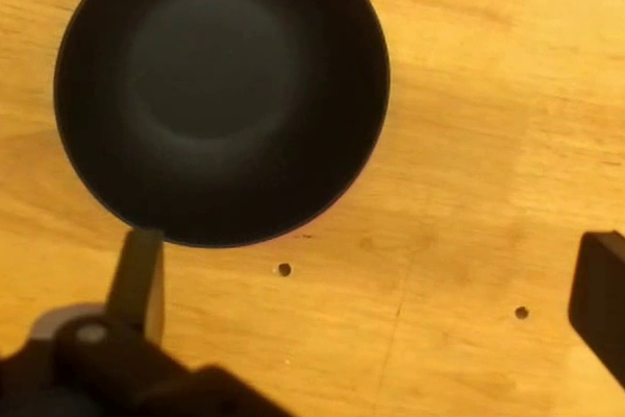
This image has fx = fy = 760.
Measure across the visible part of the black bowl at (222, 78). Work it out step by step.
Physical span ≈ 17.4 cm
Opposite edges: (53, 84), (390, 84)
Span in the image = 390 - 53 = 337 px
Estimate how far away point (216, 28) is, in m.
0.455
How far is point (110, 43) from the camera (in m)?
0.436
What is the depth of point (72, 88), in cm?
40.3
